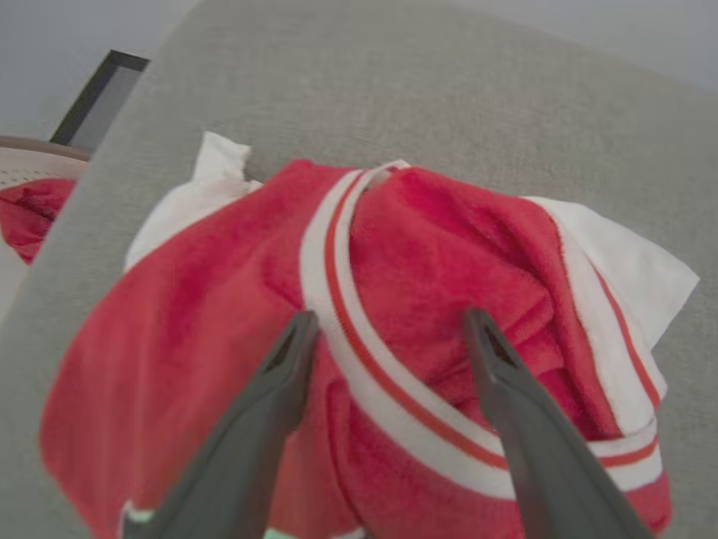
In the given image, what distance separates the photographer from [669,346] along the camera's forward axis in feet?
0.589

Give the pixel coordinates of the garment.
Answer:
(428, 254)

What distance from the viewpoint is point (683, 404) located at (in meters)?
0.170

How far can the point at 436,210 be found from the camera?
133mm

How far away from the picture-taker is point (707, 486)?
0.157 metres

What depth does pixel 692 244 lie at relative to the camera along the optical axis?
0.196 m

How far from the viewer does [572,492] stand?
0.179ft

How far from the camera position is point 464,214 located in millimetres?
128

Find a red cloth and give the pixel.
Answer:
[32,212]
